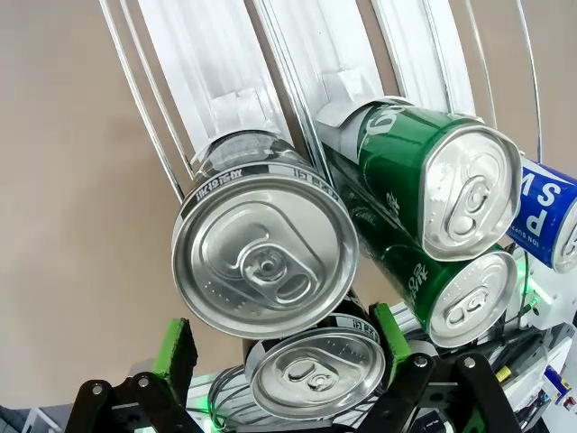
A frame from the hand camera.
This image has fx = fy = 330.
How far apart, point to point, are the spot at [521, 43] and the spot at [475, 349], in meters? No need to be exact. approximately 0.55 m
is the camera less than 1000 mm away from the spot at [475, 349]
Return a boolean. true
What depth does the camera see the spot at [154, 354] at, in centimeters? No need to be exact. approximately 28 cm
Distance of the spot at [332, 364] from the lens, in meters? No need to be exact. approximately 0.12 m
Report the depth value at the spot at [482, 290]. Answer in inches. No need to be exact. approximately 5 in
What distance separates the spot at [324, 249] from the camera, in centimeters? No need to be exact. approximately 9 cm
